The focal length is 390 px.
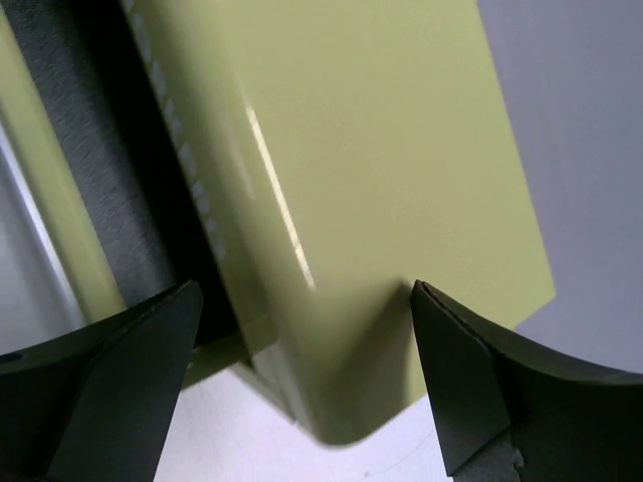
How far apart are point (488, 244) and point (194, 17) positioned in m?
0.144

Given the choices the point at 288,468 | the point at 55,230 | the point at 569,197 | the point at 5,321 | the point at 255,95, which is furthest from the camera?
the point at 569,197

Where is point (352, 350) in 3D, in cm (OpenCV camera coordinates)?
(1.1, 3.7, 13.8)

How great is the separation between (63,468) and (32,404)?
0.020 metres

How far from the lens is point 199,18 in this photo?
12.2 centimetres

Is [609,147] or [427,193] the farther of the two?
[609,147]

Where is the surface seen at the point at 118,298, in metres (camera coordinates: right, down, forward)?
(-0.086, 0.022, 0.165)

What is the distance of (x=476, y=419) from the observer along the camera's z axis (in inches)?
3.54

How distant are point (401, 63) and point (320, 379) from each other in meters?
0.124

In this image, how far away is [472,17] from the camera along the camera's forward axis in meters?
0.178

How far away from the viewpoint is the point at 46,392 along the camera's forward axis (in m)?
0.067

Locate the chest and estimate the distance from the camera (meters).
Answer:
(382, 181), 0.148 meters

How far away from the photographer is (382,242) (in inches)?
5.75

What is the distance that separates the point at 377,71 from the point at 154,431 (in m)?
0.143

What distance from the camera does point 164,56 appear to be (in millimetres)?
140

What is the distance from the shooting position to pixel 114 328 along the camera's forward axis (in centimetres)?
9.5

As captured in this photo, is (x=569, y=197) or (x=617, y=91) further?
(x=617, y=91)

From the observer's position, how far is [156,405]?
0.366 feet
